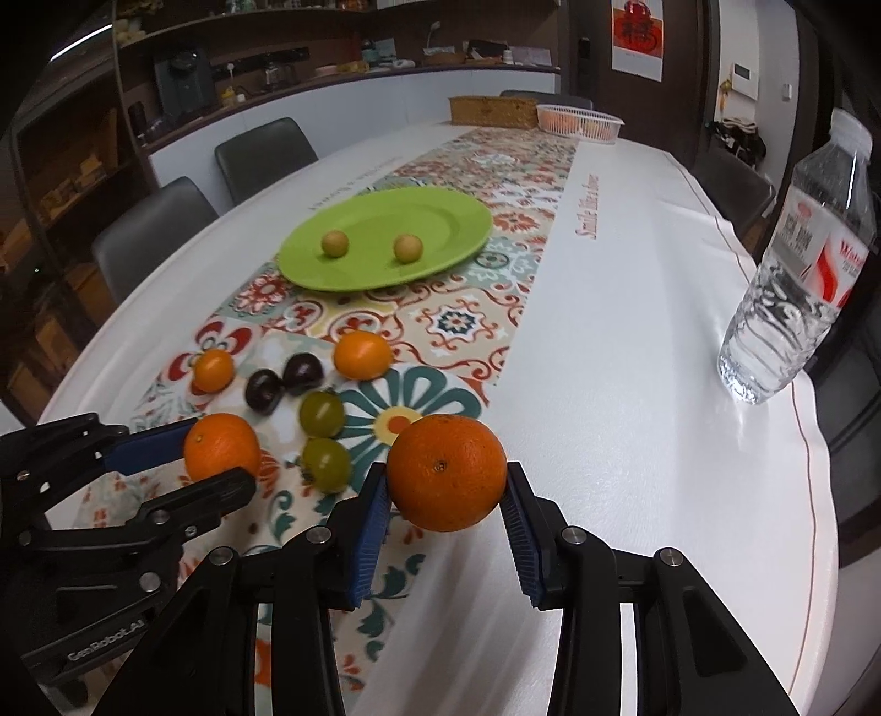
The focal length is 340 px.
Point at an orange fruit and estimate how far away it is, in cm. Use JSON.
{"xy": [447, 463], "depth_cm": 9.7}
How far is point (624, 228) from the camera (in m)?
0.335
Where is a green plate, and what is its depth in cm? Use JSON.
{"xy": [451, 222], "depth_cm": 32.8}
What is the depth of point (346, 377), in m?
0.203
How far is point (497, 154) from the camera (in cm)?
54.9
